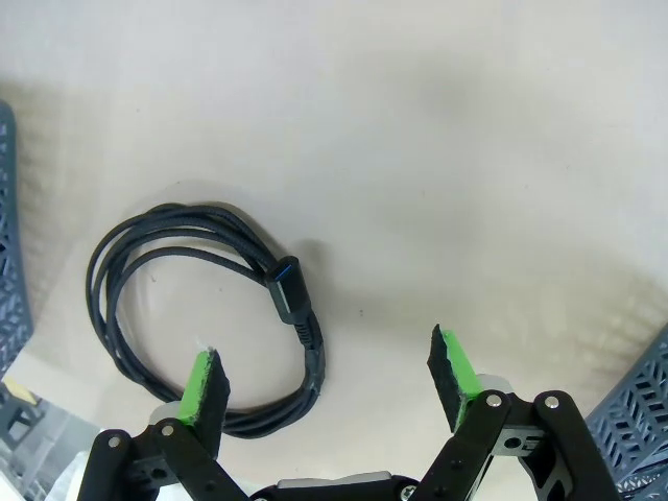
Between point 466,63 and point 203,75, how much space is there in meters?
0.121

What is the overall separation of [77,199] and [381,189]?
17.6 centimetres

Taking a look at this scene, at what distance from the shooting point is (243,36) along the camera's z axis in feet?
0.482

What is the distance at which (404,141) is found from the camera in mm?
167

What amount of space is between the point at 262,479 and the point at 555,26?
0.402m

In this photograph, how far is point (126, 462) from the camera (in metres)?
0.080

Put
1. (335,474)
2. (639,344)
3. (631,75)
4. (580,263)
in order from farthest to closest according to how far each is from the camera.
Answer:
1. (335,474)
2. (639,344)
3. (580,263)
4. (631,75)

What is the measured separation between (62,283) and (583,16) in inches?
13.89

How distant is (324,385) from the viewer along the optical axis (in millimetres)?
241

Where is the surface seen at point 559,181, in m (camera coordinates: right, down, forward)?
(0.115, -0.039, 0.169)

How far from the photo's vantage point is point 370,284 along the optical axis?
203 mm

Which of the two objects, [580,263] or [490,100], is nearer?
[490,100]

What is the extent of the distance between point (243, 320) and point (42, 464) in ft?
6.304

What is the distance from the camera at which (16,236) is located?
7.85 inches

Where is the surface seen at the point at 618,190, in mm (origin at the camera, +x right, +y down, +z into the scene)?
(158, -37, 168)

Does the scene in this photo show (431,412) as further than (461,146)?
Yes

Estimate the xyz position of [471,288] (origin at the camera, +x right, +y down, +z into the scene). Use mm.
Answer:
(75, 18, 201)

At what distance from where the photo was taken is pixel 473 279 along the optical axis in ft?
0.651

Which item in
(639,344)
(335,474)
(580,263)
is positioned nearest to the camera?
(580,263)

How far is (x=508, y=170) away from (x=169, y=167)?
0.170m

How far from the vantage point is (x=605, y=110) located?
14.9 centimetres

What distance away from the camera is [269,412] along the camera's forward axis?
246mm

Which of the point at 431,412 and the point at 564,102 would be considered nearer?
the point at 564,102
